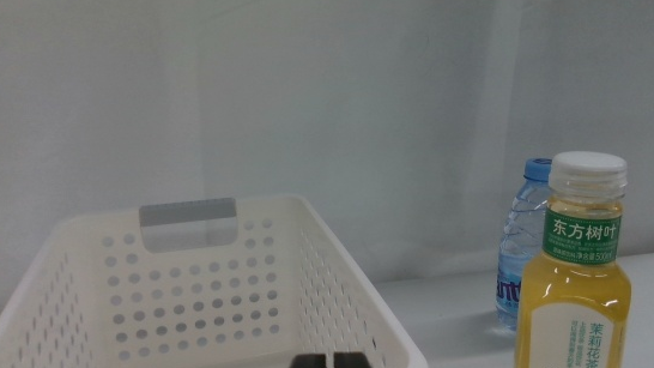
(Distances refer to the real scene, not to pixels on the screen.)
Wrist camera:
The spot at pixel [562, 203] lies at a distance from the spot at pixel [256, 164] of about 30.1 centimetres.
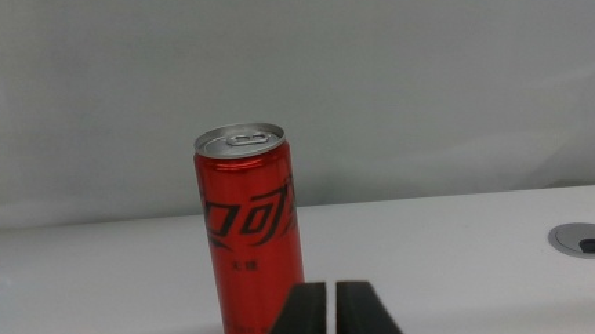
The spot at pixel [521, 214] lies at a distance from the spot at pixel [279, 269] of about 27.9 centimetres.
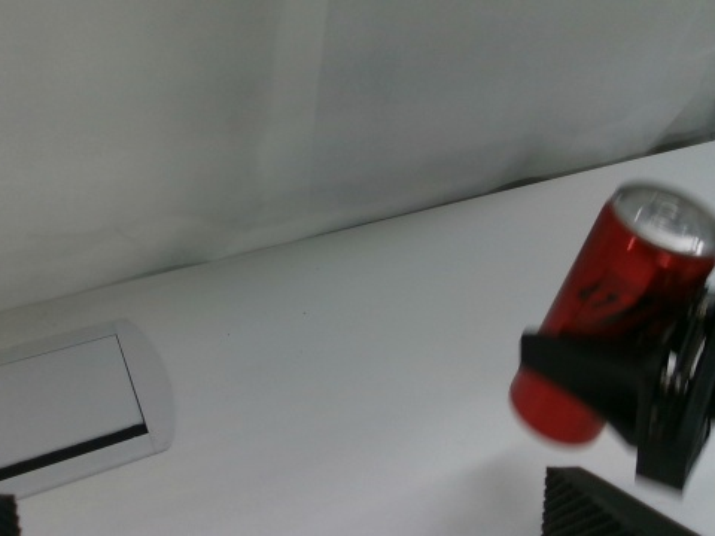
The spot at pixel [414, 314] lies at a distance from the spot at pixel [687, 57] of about 43.5 centimetres.
